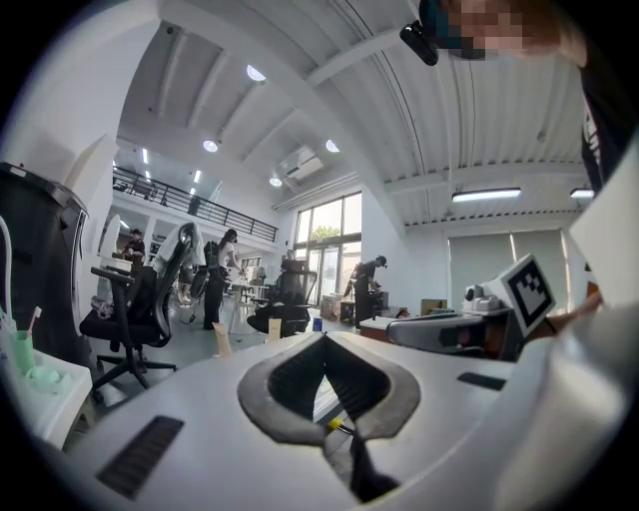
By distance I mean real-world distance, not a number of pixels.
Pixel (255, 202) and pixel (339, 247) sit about 412 centimetres from each other.
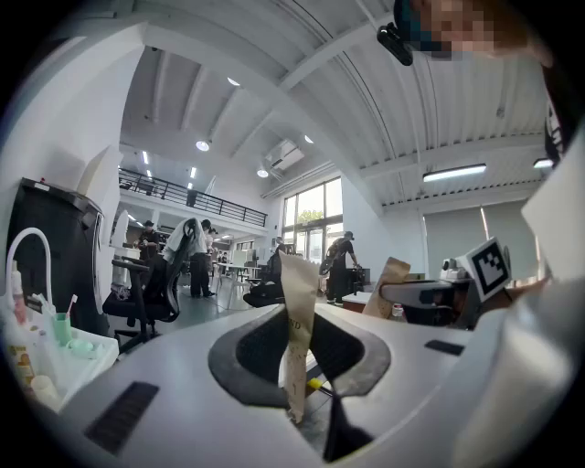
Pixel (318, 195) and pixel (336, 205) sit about 98 centimetres from each other.
